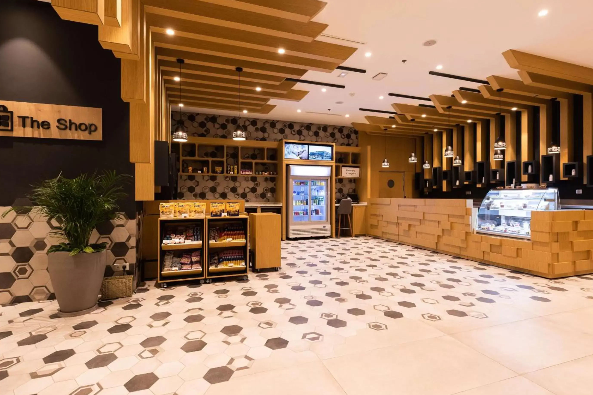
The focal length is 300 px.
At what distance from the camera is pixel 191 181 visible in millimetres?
8236

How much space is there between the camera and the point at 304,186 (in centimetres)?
855

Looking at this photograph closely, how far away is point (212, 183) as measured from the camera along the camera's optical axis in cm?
843

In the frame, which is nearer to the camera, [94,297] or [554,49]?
[94,297]

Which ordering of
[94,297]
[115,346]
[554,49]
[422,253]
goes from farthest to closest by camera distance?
[422,253]
[554,49]
[94,297]
[115,346]

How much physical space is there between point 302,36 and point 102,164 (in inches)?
119

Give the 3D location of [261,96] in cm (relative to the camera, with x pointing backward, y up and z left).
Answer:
(-624, 214, 74)

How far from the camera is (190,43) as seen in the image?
4.10 meters

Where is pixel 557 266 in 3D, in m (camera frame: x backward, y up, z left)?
(-4.39, -1.01, -3.82)

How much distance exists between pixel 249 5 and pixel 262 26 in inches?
16.0

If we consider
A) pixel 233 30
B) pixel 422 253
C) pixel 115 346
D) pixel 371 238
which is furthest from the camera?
pixel 371 238

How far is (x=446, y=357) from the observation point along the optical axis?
2.24 meters

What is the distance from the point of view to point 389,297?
11.8 ft

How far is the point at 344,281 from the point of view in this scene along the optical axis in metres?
4.24

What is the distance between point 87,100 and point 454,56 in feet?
18.1

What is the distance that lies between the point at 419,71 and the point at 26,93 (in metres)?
6.00

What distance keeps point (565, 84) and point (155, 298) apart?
798 cm

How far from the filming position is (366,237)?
28.5ft

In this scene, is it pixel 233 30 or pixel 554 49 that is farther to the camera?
pixel 554 49

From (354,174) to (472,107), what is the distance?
369cm

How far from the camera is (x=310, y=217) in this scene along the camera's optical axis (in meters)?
8.56

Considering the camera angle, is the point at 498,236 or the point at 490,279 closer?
the point at 490,279

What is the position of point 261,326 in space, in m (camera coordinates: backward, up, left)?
(-2.79, -1.21, 0.33)
